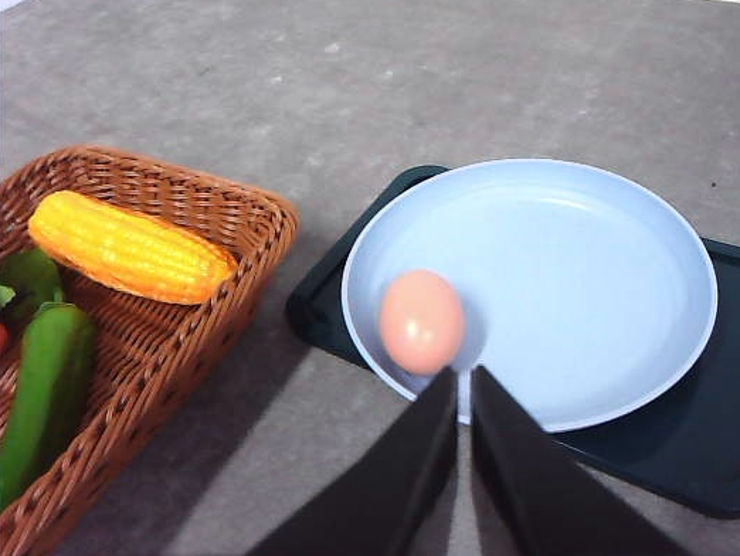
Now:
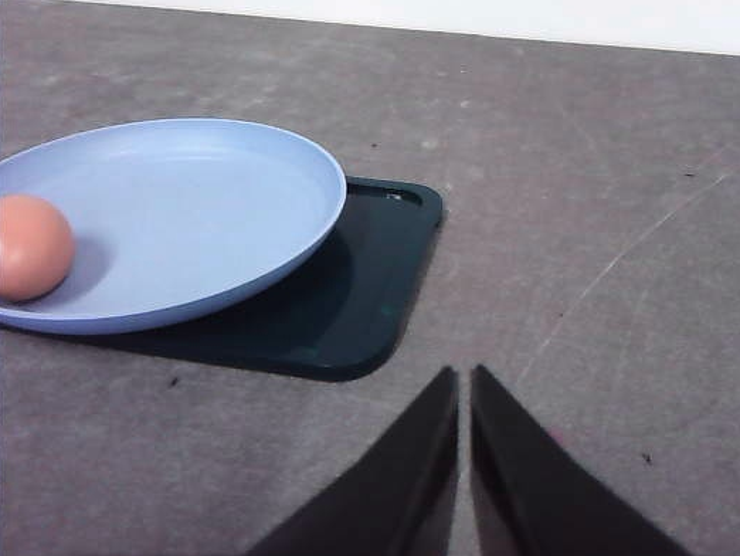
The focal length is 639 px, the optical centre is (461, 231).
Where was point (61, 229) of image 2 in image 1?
[459, 309]
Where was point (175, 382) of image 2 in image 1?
hidden
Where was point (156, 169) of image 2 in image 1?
[508, 212]
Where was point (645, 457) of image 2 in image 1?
out of view
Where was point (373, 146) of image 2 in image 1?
[712, 186]
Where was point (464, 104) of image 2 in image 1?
out of view
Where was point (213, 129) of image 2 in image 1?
[560, 172]
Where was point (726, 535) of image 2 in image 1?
out of view
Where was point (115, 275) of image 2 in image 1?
[493, 344]
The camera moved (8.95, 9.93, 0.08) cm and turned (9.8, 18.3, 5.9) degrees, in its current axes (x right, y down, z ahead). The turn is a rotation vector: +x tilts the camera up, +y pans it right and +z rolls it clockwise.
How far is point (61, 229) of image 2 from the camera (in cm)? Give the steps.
Match in image 1: (459, 309)
Lens distortion: small
With the camera's turn undone = (459, 309) rotated by (-9.8, -18.3, -5.9) degrees = (258, 443)
Parallax in y = 443 - 229 = 214 px
Pixels from centre = 443 - 231 = 212 px
Depth = (focal length · move down - pixels from centre · move ahead) / parallax = (639 · 9.93 - 212 · 0.08) / 214 = (6345.27 - 16.96) / 214 = 6328.31 / 214 = 29.6 cm
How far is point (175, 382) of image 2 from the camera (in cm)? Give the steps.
Match in image 1: hidden, so can't triangulate
Depth by eye ≈ 27.2 cm
